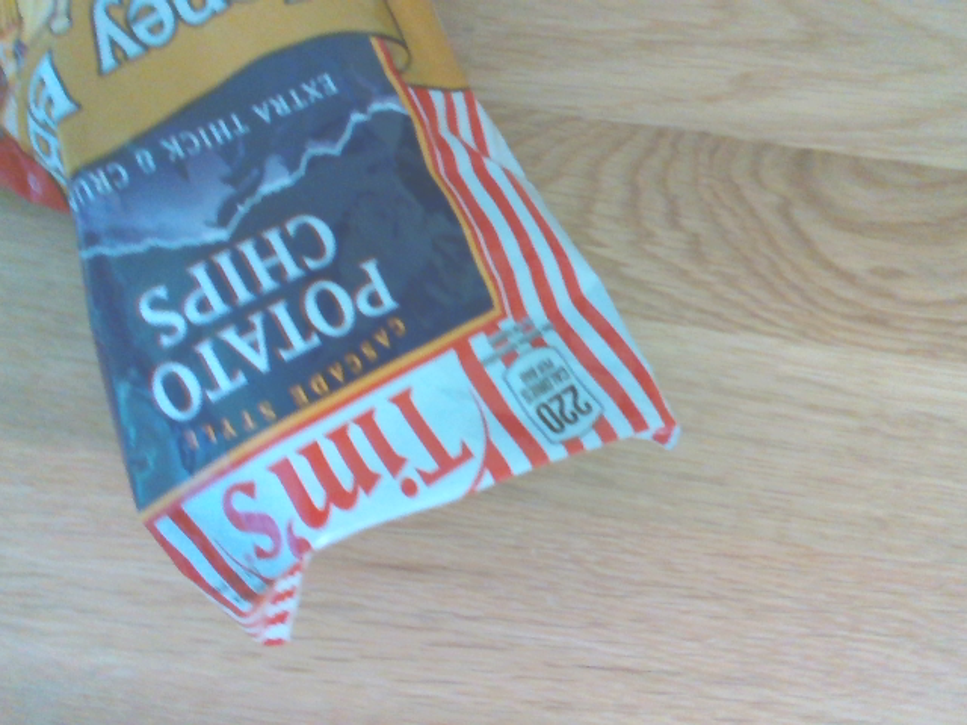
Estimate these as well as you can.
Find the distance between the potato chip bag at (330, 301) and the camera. 17.8 centimeters
